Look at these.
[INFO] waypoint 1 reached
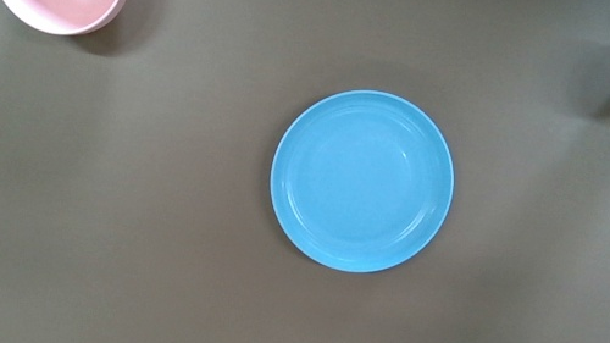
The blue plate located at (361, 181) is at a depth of 533 mm.
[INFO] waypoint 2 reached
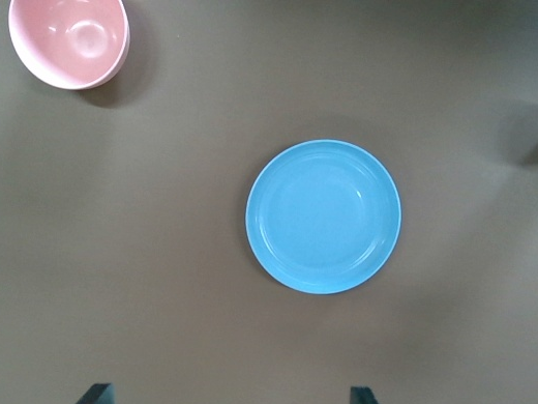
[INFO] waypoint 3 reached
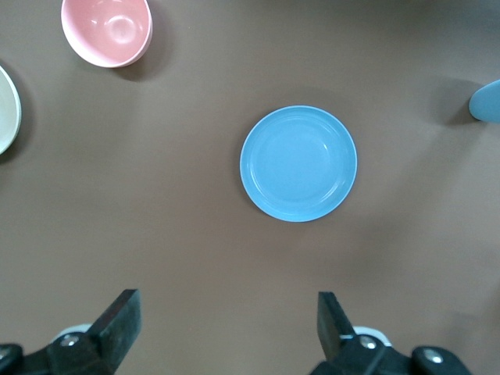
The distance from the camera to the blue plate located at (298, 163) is 533 mm.
